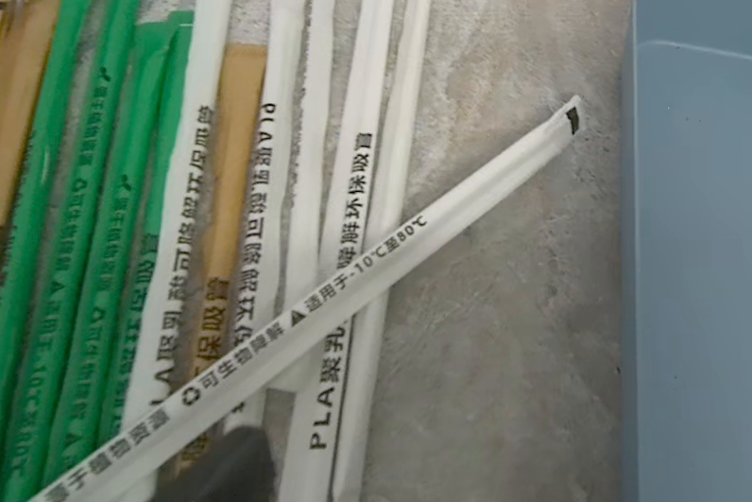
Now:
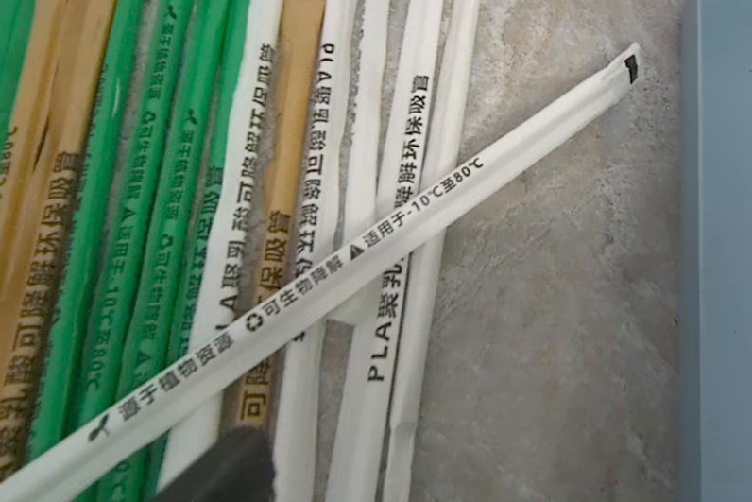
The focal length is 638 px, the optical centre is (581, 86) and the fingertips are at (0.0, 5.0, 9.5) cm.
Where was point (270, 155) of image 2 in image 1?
[208, 220]
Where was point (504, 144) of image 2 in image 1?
[448, 200]
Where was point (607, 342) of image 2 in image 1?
[552, 395]
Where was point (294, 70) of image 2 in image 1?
[233, 131]
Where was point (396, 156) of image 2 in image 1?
[339, 216]
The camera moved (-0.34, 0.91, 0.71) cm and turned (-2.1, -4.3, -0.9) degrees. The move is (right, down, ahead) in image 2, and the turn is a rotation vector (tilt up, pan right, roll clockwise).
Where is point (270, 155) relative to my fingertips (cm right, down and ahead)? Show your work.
In image 1: (208, 220)
Lens distortion: small, but non-square pixels can throw off triangulation
Estimated depth: about 19.8 cm
Right of the camera: about -9.6 cm
Down from the camera: about 2.0 cm
Offset = (right, down, depth) - fingertips = (-9.6, 2.0, 19.8) - (0.0, 5.0, 9.5) = (-9.6, -3.0, 10.3) cm
Between the fingers? no
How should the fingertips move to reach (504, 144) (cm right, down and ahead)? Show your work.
In image 1: (448, 200)
Lens distortion: small, but non-square pixels can throw off triangulation
Estimated depth: about 20.3 cm
Right of the camera: about -2.4 cm
Down from the camera: about 1.7 cm
Offset = (right, down, depth) - fingertips = (-2.4, 1.7, 20.3) - (0.0, 5.0, 9.5) = (-2.4, -3.3, 10.8) cm
Between the fingers? no
